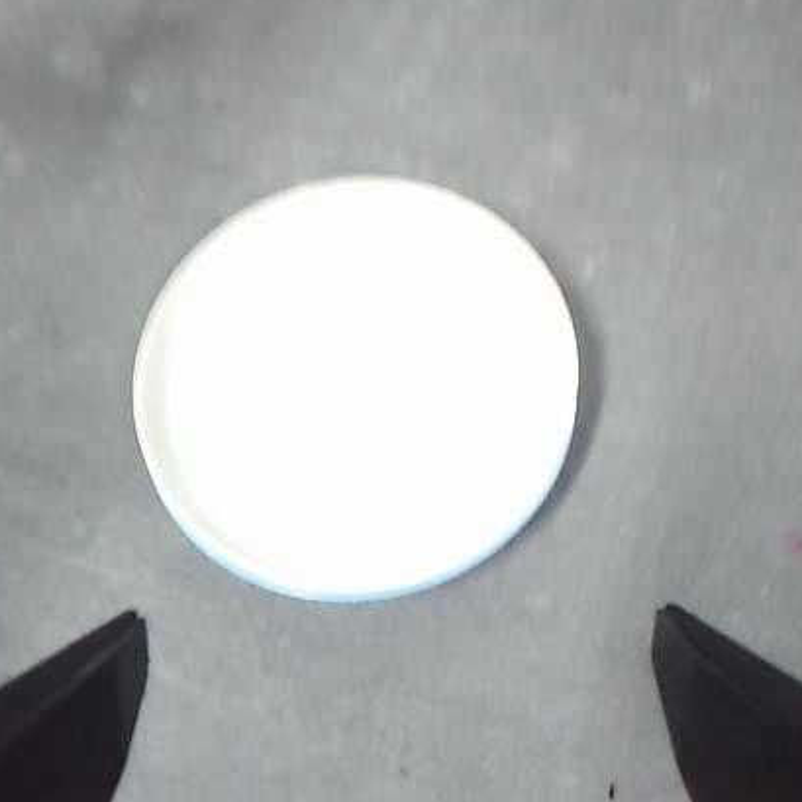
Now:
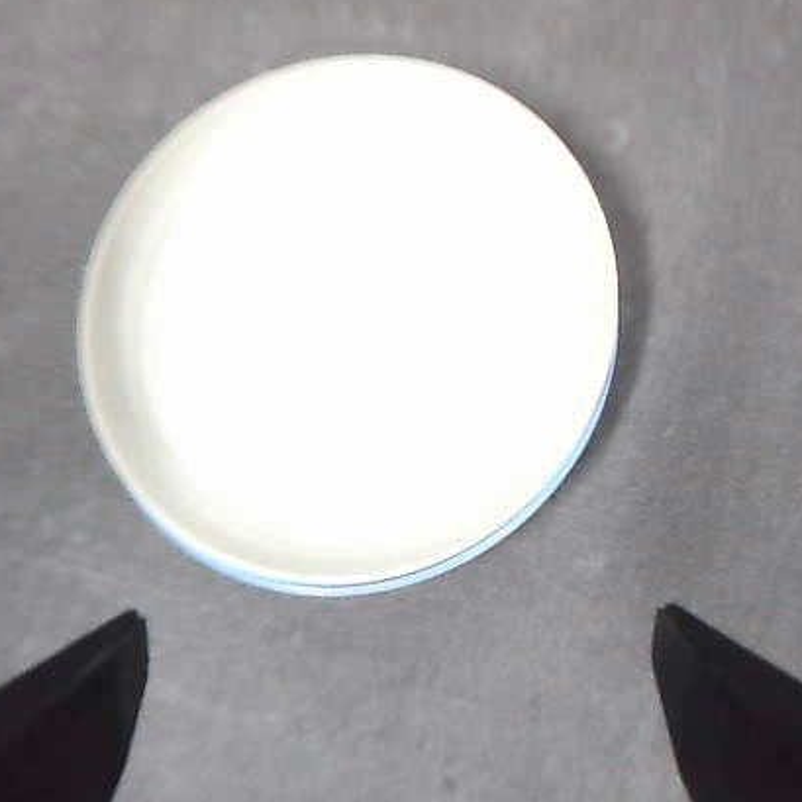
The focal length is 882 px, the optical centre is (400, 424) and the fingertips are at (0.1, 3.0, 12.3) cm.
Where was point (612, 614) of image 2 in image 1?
[551, 642]
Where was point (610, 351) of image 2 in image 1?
[568, 429]
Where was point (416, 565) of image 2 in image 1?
[395, 585]
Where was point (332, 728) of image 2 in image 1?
[307, 717]
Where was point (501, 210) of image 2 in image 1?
[488, 311]
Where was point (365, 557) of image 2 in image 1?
[349, 577]
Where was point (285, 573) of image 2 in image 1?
[284, 579]
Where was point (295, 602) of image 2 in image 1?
[287, 607]
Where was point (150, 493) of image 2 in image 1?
[178, 500]
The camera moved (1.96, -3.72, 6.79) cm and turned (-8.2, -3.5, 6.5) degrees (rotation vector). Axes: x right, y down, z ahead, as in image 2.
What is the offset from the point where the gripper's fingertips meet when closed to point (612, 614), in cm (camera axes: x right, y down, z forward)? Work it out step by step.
In image 1: (551, 642)
Lens distortion: small
Corrected for the turn = (551, 642) rotated by (8.2, 3.5, -6.5) degrees = (619, 493)
Shift in y = 493 − 614 = -121 px
Pixels from centre = 493 − 424 = 69 px
Depth = (focal length × move down − pixels from centre × move ahead) / shift = (882 × (-3.72) − 69 × 6.79) / (-121) = (-3281.04 − 468.51) / (-121) = -3749.55 / (-121) = 31.0 cm
Right of the camera = (x − centre x) × depth / focal length = (612 − 400) × 31.0 / 882 = 7.5 cm
Down from the camera = (y − centre y) × depth / focal length = (614 − 424) × 31.0 / 882 = 6.7 cm
Offset = (right, down, depth) − fingertips = (7.5, 6.7, 31.0) − (0.1, 3.0, 12.3) = (7.4, 3.7, 18.7) cm
Between the fingers? no
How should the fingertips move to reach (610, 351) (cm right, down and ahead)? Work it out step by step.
In image 1: (568, 429)
Lens distortion: small
Corrected for the turn = (568, 429) rotated by (8.2, 3.5, -6.5) degrees = (619, 279)
Shift in y = 279 − 351 = -72 px
Pixels from centre = 279 − 424 = -145 px
Depth = (focal length × move down − pixels from centre × move ahead) / shift = (882 × (-3.72) − (-145) × 6.79) / (-72) = (-3281.04 − (-984.55)) / (-72) = -2296.49 / (-72) = 31.9 cm
Right of the camera = (x − centre x) × depth / focal length = (610 − 400) × 31.9 / 882 = 7.6 cm
Down from the camera = (y − centre y) × depth / focal length = (351 − 424) × 31.9 / 882 = -2.6 cm
Offset = (right, down, depth) − fingertips = (7.6, -2.6, 31.9) − (0.1, 3.0, 12.3) = (7.5, -5.6, 19.6) cm
Between the fingers? no
